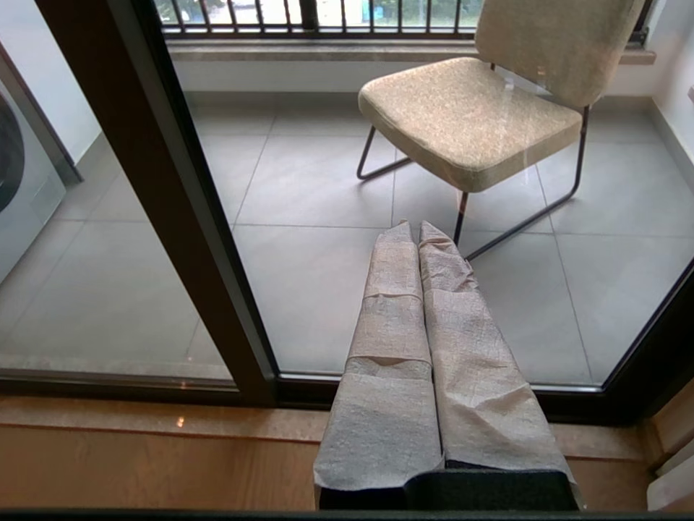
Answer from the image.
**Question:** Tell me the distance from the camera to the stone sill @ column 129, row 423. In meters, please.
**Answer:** 1.23

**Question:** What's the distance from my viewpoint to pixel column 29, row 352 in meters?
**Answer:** 1.36

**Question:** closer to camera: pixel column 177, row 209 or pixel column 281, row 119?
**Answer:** pixel column 177, row 209

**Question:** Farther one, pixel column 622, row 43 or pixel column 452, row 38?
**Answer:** pixel column 452, row 38

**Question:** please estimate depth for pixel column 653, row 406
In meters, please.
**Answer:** 0.99

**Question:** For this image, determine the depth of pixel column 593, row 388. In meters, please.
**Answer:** 1.10

